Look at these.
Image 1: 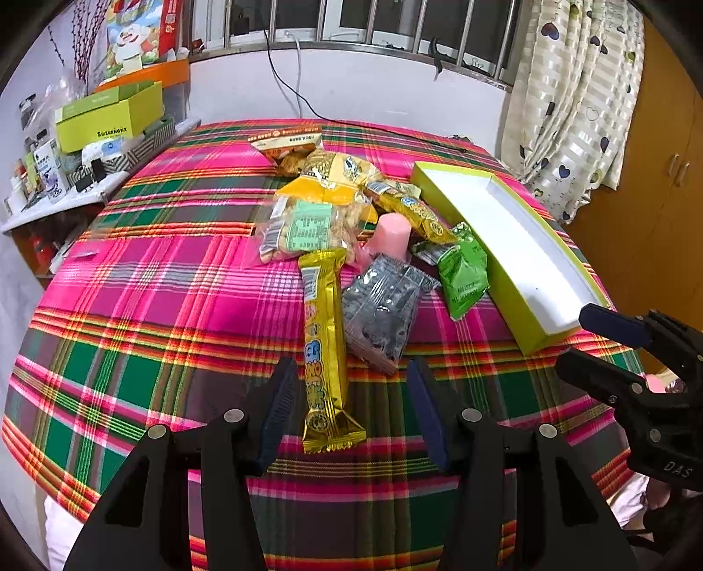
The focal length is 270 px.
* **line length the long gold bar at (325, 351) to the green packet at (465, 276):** 127 mm.
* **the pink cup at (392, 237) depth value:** 211 mm.
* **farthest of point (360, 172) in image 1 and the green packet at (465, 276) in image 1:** Point (360, 172) in image 1.
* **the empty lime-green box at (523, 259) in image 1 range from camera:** 271 mm.
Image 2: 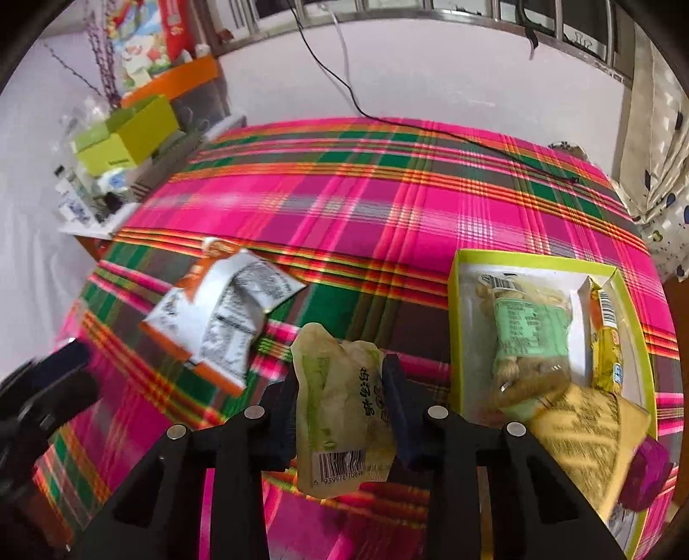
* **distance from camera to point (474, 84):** 371 mm.
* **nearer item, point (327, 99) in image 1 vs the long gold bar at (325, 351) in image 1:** The long gold bar at (325, 351) in image 1.
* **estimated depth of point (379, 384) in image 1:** 168 mm.
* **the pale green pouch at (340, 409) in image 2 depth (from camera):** 94 mm.
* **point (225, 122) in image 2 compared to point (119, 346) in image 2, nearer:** Point (119, 346) in image 2.
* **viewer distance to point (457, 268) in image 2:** 141 mm.
